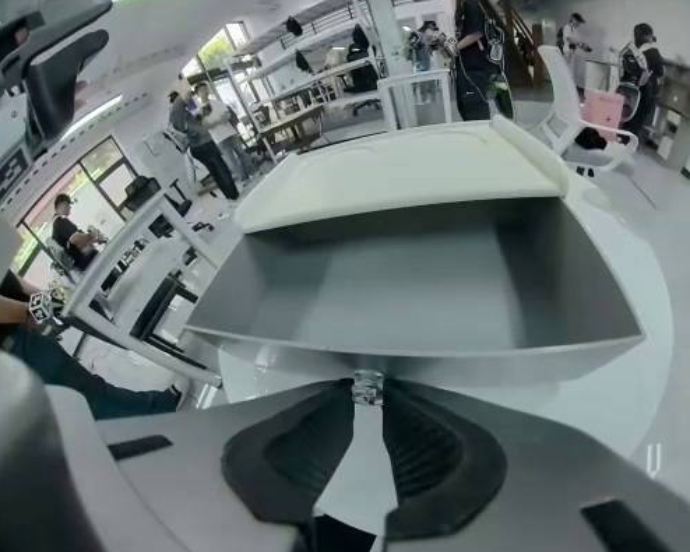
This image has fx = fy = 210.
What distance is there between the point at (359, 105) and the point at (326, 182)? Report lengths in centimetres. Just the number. 390.3
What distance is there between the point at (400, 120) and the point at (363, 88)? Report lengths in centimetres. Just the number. 81.9
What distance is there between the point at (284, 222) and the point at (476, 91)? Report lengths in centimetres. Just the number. 202.0
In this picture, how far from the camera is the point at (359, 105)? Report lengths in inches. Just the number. 115.7
